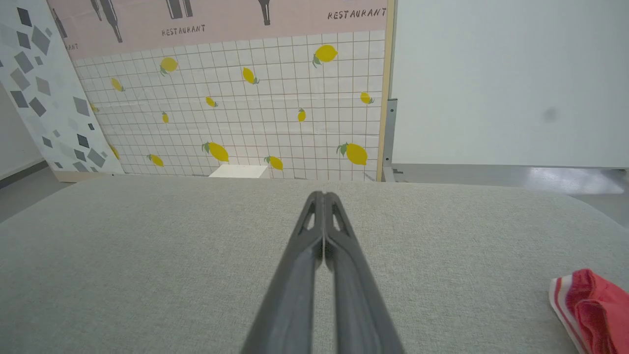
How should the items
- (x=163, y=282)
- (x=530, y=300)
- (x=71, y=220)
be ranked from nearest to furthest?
(x=530, y=300) < (x=163, y=282) < (x=71, y=220)

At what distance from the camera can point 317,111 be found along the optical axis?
0.885 m

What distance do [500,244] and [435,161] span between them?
0.861m

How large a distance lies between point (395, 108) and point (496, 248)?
79.8 centimetres

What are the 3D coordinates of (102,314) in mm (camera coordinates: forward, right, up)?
(237, -219, -143)

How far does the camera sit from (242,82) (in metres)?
0.883

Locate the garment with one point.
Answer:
(594, 307)

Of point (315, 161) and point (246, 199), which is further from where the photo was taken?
point (315, 161)

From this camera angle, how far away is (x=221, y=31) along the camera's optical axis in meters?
0.810

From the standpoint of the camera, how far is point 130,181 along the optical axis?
525 mm

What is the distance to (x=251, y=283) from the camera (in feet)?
0.849

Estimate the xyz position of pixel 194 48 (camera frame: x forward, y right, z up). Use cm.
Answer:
(85.3, -43.3, 45.6)

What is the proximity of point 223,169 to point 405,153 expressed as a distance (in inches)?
31.69

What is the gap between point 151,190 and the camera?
18.54 inches

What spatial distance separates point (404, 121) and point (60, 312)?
1.077m

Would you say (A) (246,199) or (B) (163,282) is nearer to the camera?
(B) (163,282)

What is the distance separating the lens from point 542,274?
0.804 feet

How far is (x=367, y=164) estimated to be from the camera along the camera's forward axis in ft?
3.110
